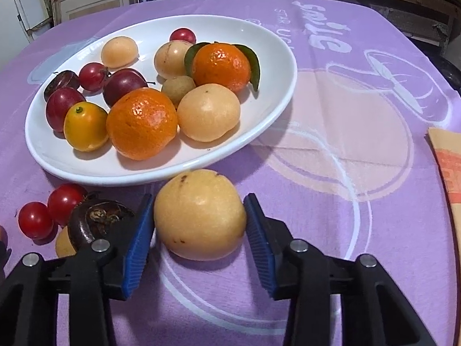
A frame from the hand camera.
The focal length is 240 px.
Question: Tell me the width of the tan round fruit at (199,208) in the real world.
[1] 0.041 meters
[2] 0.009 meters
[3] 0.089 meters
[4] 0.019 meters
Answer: 1

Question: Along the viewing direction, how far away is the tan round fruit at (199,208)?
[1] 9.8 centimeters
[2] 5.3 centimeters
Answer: 1

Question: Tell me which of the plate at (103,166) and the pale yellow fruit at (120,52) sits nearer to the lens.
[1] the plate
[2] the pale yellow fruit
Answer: 1

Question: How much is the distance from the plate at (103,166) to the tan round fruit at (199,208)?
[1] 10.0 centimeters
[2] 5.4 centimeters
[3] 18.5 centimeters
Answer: 1

